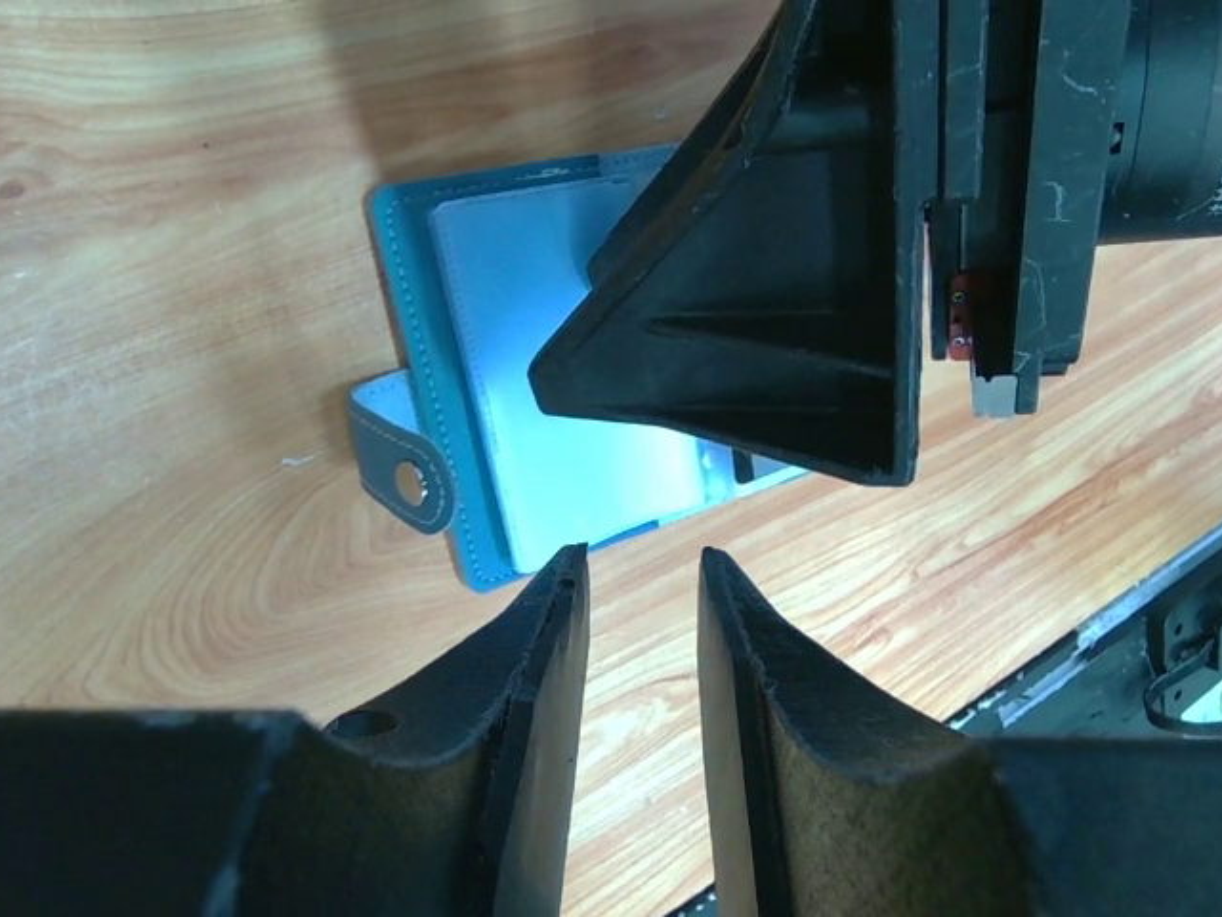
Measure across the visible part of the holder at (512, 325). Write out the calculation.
Physical span ≈ 10.0 cm
Edges: (469, 172), (599, 547)
Span in the image = √((599 − 469)² + (547 − 172)²) = 397 px
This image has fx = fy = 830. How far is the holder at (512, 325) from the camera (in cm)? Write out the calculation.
Depth = focal length × physical span ÷ span in the image = 830 × 10.0 ÷ 397 = 20.9 cm
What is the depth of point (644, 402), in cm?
17.0
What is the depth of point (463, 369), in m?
0.197
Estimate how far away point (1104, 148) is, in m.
0.109
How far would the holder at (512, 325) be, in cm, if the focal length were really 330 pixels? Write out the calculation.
Depth = focal length × physical span ÷ span in the image = 330 × 10.0 ÷ 397 = 8.3 cm
